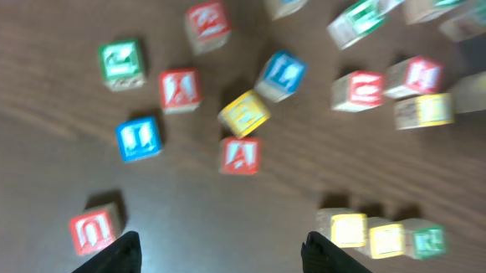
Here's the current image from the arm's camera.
Q1. Scanning the image from left to right, is the blue-lettered wooden cube located at [137, 132] passed before the yellow picture cube located at [243, 115]?
[A] no [B] yes
A1. B

Q2. If the yellow picture cube located at [243, 115] slides right in the image, does the sideways gap between it and the blue-lettered wooden cube located at [137, 132] get smaller?
[A] yes [B] no
A2. B

